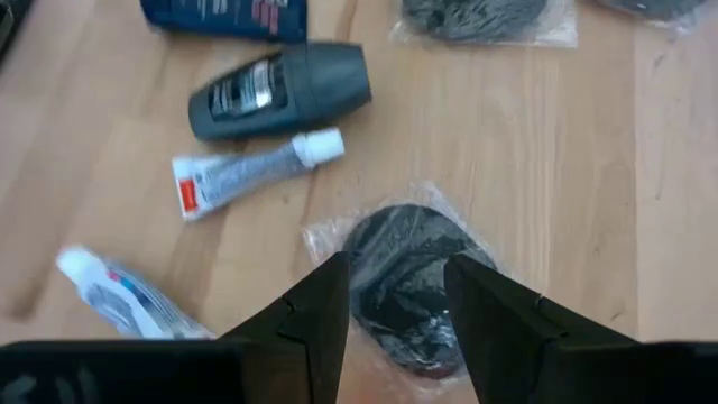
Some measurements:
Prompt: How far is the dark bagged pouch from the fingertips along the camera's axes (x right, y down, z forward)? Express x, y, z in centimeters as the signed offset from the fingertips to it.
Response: 1.3, 2.3, 7.9

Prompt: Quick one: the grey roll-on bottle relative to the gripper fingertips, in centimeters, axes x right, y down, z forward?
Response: -5.2, -8.0, 8.1

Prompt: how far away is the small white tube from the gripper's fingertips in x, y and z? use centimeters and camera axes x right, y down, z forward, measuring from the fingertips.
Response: -6.8, -3.6, 8.6

